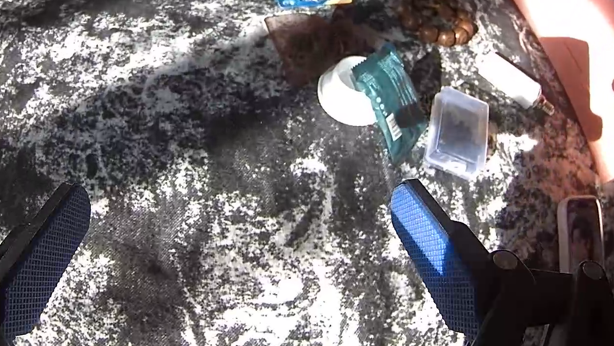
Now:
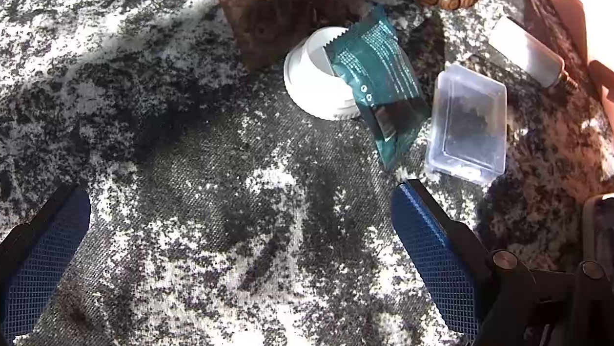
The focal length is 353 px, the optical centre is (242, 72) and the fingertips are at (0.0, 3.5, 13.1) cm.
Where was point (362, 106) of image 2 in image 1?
[377, 113]
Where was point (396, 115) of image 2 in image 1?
[401, 122]
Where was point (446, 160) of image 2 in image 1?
[439, 156]
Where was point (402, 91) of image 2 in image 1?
[406, 104]
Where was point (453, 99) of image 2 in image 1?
[445, 113]
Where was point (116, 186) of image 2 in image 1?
[191, 167]
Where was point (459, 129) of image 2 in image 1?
[450, 137]
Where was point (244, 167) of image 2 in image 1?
[289, 156]
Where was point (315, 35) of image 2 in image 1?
[342, 62]
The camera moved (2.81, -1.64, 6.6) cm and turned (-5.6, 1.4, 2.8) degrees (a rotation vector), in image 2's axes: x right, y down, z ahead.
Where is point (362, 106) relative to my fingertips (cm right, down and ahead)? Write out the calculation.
In image 1: (377, 113)
Lens distortion: small
Without the rotation = (377, 113) rotated by (5.6, -1.4, -2.8) degrees = (367, 72)
Disparity in y = 72 - 106 = -34 px
Pixels from centre = 72 - 72 = 0 px
Depth = (focal length × move down - pixels from centre × move ahead) / disparity = (353 × (-1.64) - 0 × 6.6) / (-34) = (-578.92 - 0) / (-34) = -578.92 / (-34) = 17.0 cm
Right of the camera ≈ 6.0 cm
Down from the camera ≈ 1.7 cm
Offset = (right, down, depth) - fingertips = (6.0, 1.7, 17.0) - (0.0, 3.5, 13.1) = (6.0, -1.8, 3.9) cm
Between the fingers? no
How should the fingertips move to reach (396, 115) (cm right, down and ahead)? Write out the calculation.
In image 1: (401, 122)
Lens distortion: noticeable, but triangulation still works here
Without the rotation = (401, 122) rotated by (5.6, -1.4, -2.8) degrees = (391, 79)
Disparity in y = 79 - 115 = -36 px
Pixels from centre = 79 - 72 = 7 px
Depth = (focal length × move down - pixels from centre × move ahead) / disparity = (353 × (-1.64) - 7 × 6.6) / (-36) = (-578.92 - 46.2) / (-36) = -625.12 / (-36) = 17.4 cm
Right of the camera ≈ 8.1 cm
Down from the camera ≈ 2.2 cm
Offset = (right, down, depth) - fingertips = (8.1, 2.2, 17.4) - (0.0, 3.5, 13.1) = (8.1, -1.3, 4.3) cm
Between the fingers? no
